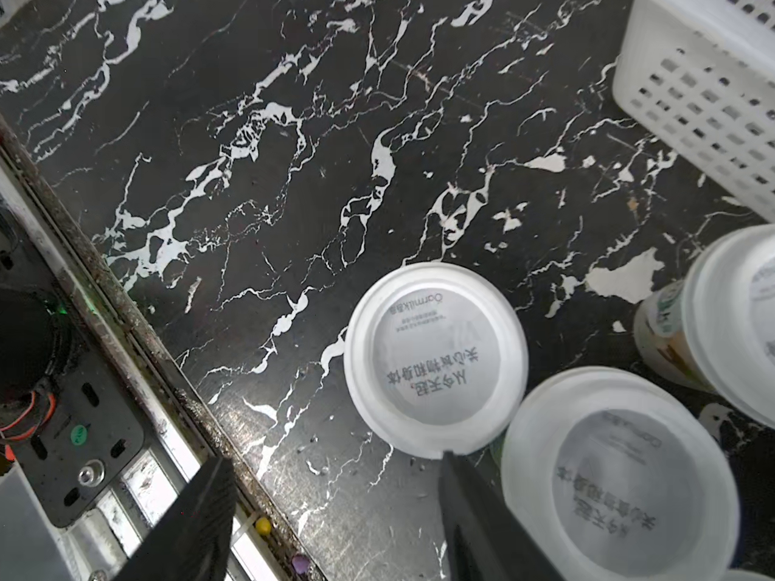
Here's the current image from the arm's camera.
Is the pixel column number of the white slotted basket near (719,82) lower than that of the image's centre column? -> No.
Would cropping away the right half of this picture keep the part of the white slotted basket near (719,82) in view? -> No.
